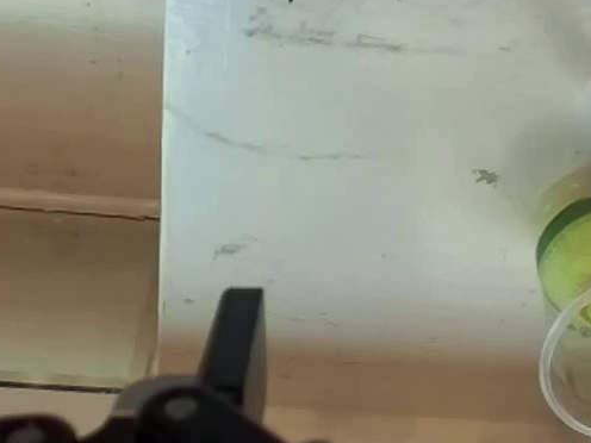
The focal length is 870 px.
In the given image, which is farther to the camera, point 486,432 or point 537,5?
point 486,432

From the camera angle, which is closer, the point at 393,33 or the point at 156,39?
the point at 393,33

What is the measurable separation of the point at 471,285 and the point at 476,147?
0.279 feet

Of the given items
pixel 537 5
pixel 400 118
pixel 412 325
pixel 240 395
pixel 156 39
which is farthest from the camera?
pixel 156 39

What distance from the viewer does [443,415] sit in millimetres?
512

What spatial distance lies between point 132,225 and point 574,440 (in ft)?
1.244

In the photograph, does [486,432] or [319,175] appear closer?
[319,175]

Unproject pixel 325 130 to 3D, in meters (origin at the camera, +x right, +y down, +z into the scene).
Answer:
(0.015, -0.043, 0.415)

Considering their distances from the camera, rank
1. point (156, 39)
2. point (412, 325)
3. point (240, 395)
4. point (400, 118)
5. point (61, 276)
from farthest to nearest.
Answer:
point (61, 276) → point (156, 39) → point (412, 325) → point (400, 118) → point (240, 395)

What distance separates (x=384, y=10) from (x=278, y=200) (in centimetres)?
11.2

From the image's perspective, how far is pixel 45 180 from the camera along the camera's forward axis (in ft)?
2.226

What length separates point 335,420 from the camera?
503mm

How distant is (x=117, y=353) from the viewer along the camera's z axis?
0.573 metres

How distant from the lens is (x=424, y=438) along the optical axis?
1.609 ft

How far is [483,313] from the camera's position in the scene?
18.76 inches

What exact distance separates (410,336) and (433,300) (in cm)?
2.7

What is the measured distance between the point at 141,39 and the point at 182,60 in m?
0.235

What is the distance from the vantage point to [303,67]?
39.6cm

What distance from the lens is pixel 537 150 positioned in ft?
1.371

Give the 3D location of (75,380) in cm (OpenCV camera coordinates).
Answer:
(-13.6, 9.8, 55.2)

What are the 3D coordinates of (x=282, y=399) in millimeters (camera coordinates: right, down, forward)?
(-7, 103, 510)

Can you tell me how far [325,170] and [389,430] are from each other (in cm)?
16.4

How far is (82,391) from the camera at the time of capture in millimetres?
513
